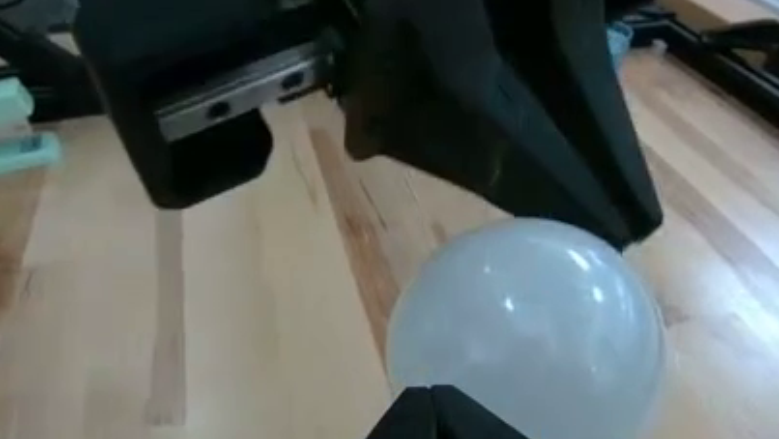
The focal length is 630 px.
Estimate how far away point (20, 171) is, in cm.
42.6
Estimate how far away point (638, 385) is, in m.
0.129
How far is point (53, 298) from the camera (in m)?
0.336
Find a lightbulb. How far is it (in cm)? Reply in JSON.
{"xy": [526, 320], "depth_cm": 12.6}
